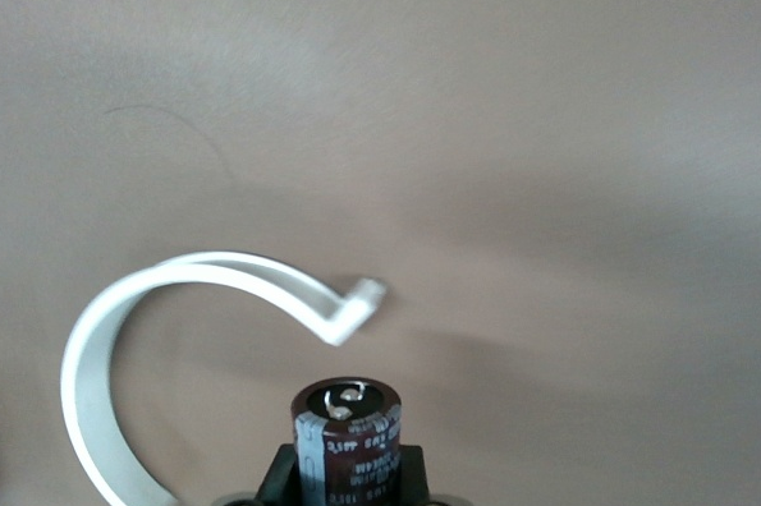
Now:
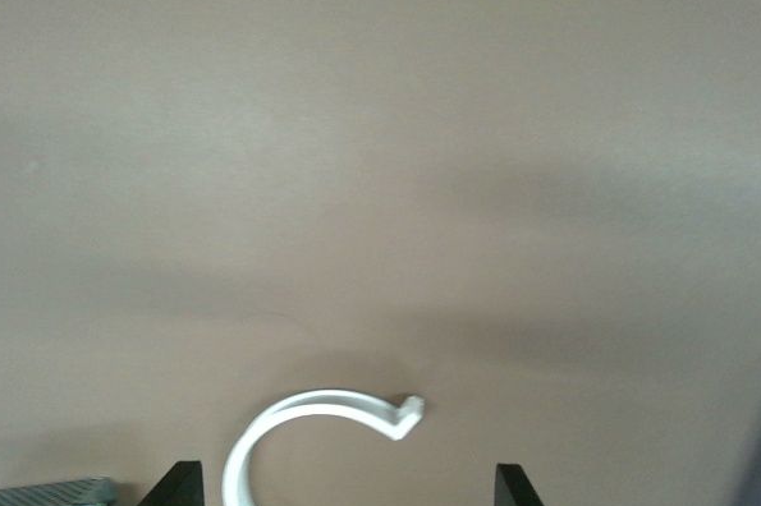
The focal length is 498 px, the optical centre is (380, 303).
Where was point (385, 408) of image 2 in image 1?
[322, 294]
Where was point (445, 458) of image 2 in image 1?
[410, 393]
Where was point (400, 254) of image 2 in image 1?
[383, 18]
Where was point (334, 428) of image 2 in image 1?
[242, 317]
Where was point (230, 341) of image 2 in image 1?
[94, 147]
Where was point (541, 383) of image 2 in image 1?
[589, 292]
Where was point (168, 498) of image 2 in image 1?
on the gripper
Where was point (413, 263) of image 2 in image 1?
[403, 38]
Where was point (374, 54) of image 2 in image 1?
out of view
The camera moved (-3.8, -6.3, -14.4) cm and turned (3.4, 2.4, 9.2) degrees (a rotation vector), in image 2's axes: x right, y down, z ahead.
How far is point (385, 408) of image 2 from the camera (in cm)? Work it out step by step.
In image 1: (322, 294)
Lens distortion: small
Without the rotation = (322, 294) rotated by (-3.4, -2.4, -9.2) degrees = (302, 335)
Disparity in x = 302 - 385 = -83 px
Pixels from centre = 302 - 380 = -78 px
Depth = (focal length * move right - pixels from centre * move ahead) / disparity = (498 * (-3.8) - (-78) * (-14.4)) / (-83) = (-1892.4 - 1123.2) / (-83) = -3015.6 / (-83) = 36.3 cm
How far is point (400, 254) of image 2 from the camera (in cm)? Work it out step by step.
In image 1: (383, 18)
Lens distortion: small
Without the rotation = (383, 18) rotated by (-3.4, -2.4, -9.2) degrees = (320, 60)
Disparity in y = 60 - 254 = -194 px
Pixels from centre = 60 - 303 = -243 px
Depth = (focal length * move down - pixels from centre * move ahead) / disparity = (498 * (-6.3) - (-243) * (-14.4)) / (-194) = (-3137.4 - 3499.2) / (-194) = -6636.6 / (-194) = 34.2 cm
